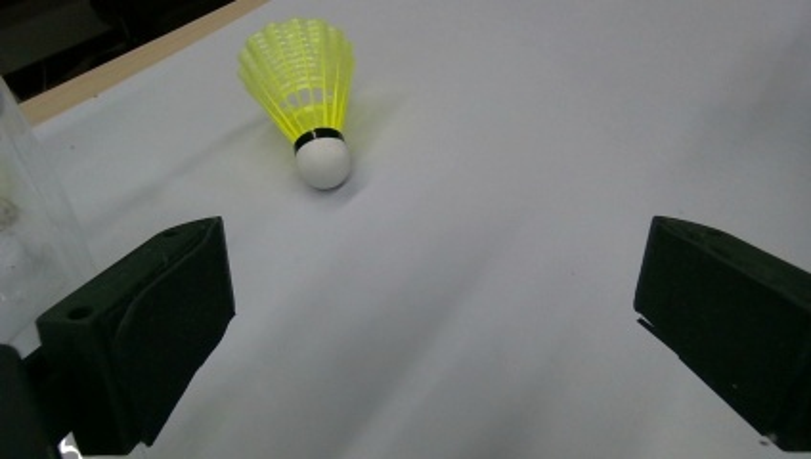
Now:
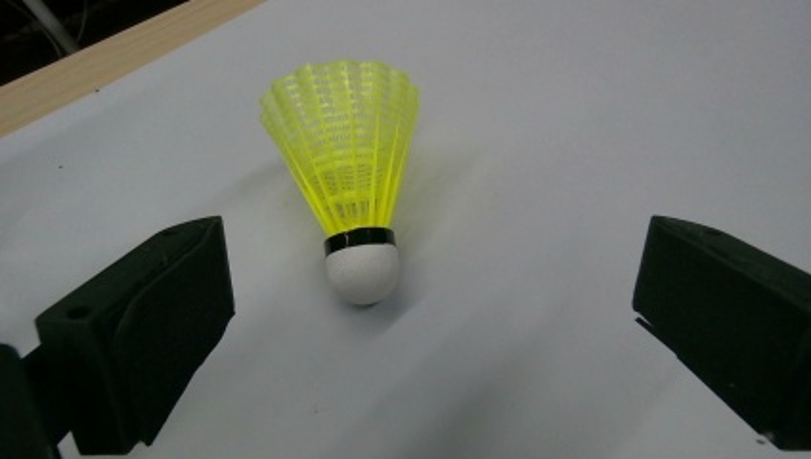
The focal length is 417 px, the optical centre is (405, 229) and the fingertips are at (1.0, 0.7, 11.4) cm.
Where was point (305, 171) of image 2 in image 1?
[275, 99]
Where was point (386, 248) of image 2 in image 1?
[337, 142]
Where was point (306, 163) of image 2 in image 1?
[276, 92]
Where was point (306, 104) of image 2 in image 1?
[272, 50]
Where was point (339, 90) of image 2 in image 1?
[295, 39]
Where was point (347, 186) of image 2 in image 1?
[306, 103]
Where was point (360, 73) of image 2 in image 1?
[308, 27]
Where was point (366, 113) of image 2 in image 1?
[315, 53]
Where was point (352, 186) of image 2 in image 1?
[310, 102]
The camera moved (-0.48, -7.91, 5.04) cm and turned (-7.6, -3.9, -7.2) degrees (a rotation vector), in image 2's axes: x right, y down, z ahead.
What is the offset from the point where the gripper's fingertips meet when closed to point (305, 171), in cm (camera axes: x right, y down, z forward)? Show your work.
In image 1: (275, 99)
Lens distortion: small
With the camera's turn undone = (275, 99) rotated by (7.6, 3.9, 7.2) degrees = (321, 24)
Shift in y = 24 - 171 = -147 px
Pixels from centre = 24 - 229 = -205 px
Depth = (focal length * move down - pixels from centre * move ahead) / shift = (417 * (-7.91) - (-205) * 5.04) / (-147) = (-3298.47 - (-1033.2)) / (-147) = -2265.27 / (-147) = 15.4 cm
Right of the camera = (x - centre x) * depth / focal length = (305 - 405) * 15.4 / 417 = -3.7 cm
Down from the camera = (y - centre y) * depth / focal length = (171 - 229) * 15.4 / 417 = -2.1 cm
Offset = (right, down, depth) - fingertips = (-3.7, -2.1, 15.4) - (1.0, 0.7, 11.4) = (-4.7, -2.8, 4.0) cm
If I closed now, would that point be between the fingertips? no
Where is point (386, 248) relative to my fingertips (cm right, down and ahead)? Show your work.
In image 1: (337, 142)
Lens distortion: small
With the camera's turn undone = (337, 142) rotated by (7.6, 3.9, 7.2) degrees = (379, 77)
Shift in y = 77 - 248 = -171 px
Pixels from centre = 77 - 229 = -152 px
Depth = (focal length * move down - pixels from centre * move ahead) / shift = (417 * (-7.91) - (-152) * 5.04) / (-171) = (-3298.47 - (-766.08)) / (-171) = -2532.39 / (-171) = 14.8 cm
Right of the camera = (x - centre x) * depth / focal length = (386 - 405) * 14.8 / 417 = -0.7 cm
Down from the camera = (y - centre y) * depth / focal length = (248 - 229) * 14.8 / 417 = 0.7 cm
Offset = (right, down, depth) - fingertips = (-0.7, 0.7, 14.8) - (1.0, 0.7, 11.4) = (-1.7, 0.0, 3.4) cm
If I closed now, would that point be between the fingertips? no
